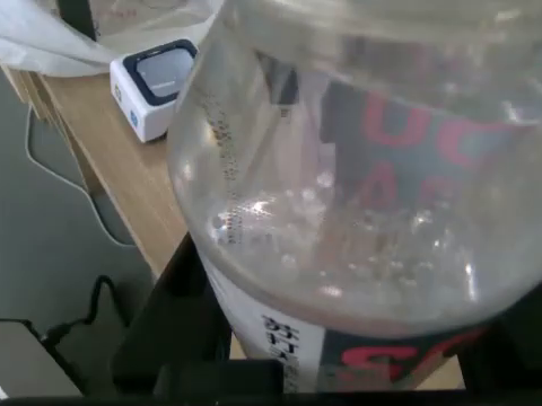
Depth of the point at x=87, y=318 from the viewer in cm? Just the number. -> 103
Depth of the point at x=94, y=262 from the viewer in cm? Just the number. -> 113
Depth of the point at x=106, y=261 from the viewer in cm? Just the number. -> 114
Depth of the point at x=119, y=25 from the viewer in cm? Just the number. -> 59
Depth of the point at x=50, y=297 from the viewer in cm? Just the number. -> 106
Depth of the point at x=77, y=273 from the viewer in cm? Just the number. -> 110
